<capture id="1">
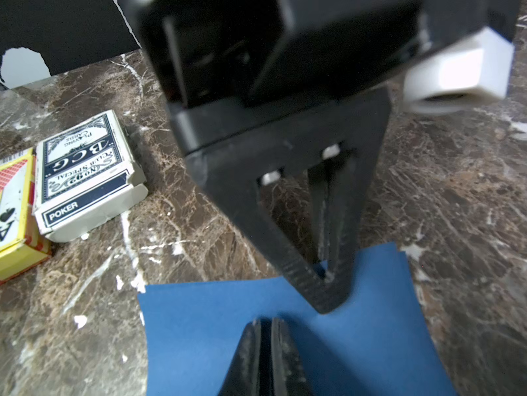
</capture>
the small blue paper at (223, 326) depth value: 0.10 m
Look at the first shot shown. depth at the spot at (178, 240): 0.14 m
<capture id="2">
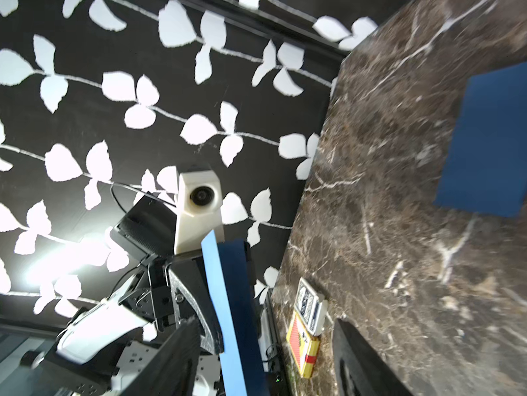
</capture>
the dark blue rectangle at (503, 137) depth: 0.19 m
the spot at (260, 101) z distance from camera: 0.67 m
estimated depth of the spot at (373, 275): 0.31 m
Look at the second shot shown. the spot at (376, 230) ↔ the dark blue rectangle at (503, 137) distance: 0.17 m
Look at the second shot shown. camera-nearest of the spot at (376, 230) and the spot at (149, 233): the spot at (149, 233)
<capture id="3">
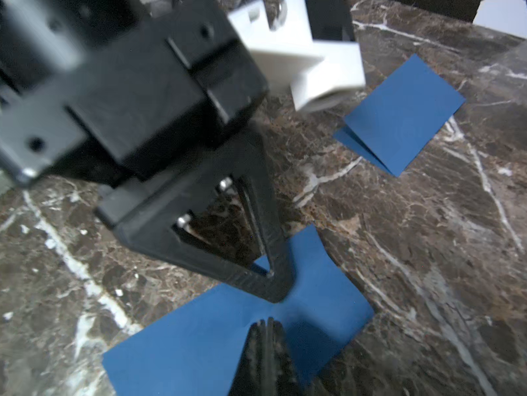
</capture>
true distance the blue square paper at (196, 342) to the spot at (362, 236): 0.11 m
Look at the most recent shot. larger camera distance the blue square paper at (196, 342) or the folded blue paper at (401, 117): the folded blue paper
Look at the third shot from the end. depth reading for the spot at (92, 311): 0.12 m
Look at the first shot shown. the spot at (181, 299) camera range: 0.11 m
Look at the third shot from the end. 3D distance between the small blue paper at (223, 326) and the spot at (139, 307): 0.05 m
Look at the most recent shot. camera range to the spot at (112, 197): 0.08 m
